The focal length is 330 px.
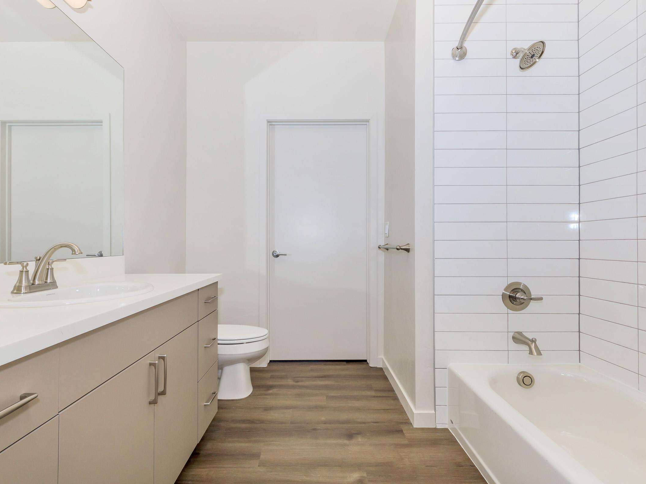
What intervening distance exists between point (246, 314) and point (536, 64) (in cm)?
235

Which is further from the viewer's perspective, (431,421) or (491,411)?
(431,421)

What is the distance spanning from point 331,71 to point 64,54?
170cm

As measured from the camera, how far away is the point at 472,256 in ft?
5.49

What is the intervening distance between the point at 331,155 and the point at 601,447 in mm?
2232

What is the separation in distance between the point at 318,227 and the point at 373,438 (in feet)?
4.88

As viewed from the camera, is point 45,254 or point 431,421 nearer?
point 45,254

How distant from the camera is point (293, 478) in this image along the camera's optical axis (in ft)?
4.36

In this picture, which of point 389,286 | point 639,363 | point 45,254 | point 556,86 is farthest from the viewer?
point 389,286

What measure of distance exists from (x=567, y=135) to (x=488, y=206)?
52 cm

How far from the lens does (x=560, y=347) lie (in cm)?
166

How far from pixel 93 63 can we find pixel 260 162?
1184 millimetres

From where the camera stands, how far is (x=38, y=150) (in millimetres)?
1205

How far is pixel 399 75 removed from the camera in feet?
6.70

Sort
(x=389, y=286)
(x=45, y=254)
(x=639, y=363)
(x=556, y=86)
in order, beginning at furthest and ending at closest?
(x=389, y=286)
(x=556, y=86)
(x=639, y=363)
(x=45, y=254)

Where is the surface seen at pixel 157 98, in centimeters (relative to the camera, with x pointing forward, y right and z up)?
(206, -102, 89)

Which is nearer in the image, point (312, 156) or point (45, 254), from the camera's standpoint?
point (45, 254)

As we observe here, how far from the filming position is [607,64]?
149cm

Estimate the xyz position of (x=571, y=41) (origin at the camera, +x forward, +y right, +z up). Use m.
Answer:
(1.66, 1.24, 1.00)

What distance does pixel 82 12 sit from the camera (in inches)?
55.7

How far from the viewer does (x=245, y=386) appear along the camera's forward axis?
201 cm

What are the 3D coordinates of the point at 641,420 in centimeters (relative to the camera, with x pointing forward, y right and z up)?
(124, 119, -67)

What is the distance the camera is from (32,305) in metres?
0.87
